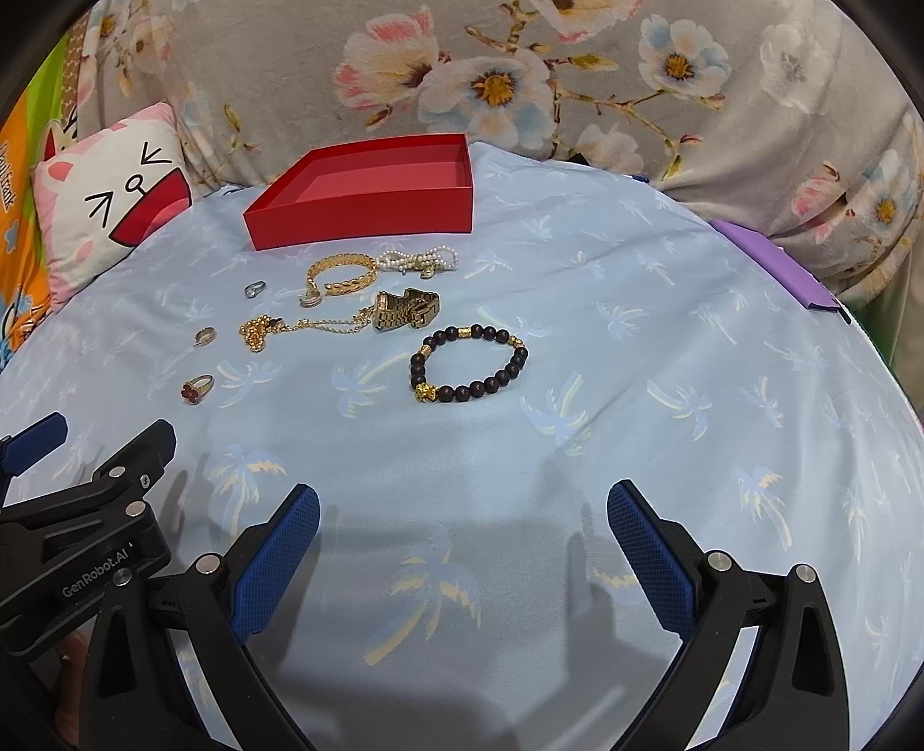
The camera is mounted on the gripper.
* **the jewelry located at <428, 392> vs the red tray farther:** red tray
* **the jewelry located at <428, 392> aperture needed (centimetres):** 6
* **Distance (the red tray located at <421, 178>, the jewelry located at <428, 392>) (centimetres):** 38
